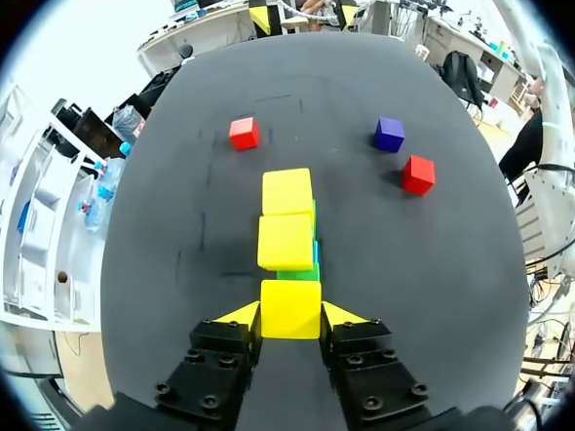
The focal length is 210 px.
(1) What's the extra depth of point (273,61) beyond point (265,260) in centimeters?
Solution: 24.2
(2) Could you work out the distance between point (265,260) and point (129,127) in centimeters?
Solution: 202.6
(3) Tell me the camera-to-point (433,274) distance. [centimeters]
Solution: 17.2
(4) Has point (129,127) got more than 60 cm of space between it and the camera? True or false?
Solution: True.
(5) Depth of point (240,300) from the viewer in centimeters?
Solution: 19.2
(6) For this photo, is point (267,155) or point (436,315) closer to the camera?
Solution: point (436,315)
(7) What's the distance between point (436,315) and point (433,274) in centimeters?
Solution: 4.6
